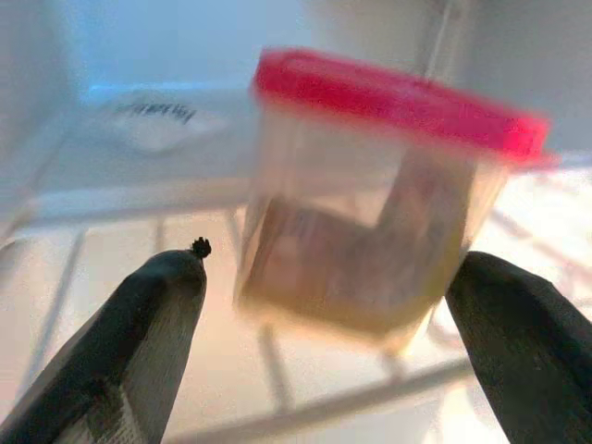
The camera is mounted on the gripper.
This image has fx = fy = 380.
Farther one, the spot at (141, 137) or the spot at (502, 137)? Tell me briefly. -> The spot at (141, 137), by depth.
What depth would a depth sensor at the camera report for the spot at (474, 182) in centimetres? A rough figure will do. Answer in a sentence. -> I'd say 8 centimeters.
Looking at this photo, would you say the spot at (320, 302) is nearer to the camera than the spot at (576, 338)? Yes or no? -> no
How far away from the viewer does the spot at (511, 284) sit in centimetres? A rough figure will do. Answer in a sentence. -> It's roughly 8 centimeters from the lens.
